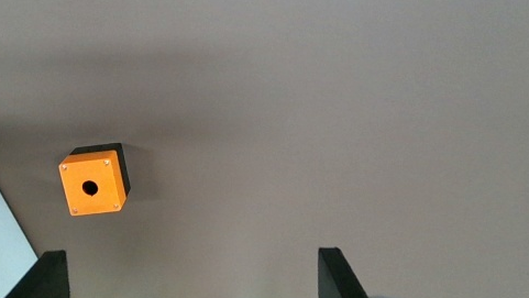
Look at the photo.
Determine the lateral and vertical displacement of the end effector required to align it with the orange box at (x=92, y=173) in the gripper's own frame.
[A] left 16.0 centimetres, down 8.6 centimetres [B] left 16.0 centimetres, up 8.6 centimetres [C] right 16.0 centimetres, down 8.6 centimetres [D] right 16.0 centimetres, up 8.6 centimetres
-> A
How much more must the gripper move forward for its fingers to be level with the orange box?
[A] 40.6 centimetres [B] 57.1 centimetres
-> A
